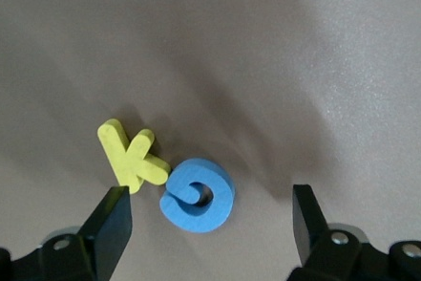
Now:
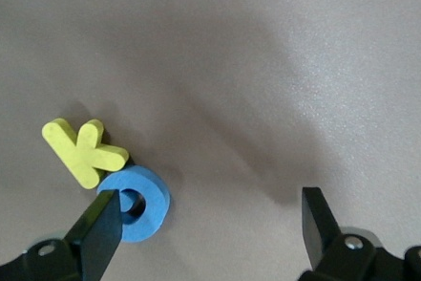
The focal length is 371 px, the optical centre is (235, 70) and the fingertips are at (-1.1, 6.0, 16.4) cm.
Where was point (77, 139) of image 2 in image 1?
[129, 146]
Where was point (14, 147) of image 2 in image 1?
[67, 141]
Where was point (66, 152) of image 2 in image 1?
[115, 155]
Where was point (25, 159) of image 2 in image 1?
[76, 154]
